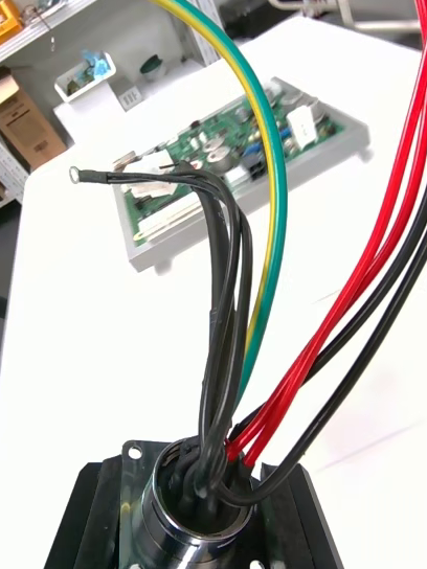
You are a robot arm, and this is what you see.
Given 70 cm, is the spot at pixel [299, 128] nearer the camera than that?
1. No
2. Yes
2.

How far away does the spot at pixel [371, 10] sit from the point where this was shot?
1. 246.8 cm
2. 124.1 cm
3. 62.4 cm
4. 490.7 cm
2.

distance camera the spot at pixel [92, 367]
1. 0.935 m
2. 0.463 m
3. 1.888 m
2.

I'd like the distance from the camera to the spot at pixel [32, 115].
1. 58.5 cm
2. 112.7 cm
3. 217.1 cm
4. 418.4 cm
3.

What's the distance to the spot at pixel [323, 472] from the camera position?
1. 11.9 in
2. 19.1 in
1.

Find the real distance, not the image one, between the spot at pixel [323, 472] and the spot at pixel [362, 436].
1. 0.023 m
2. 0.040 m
2.

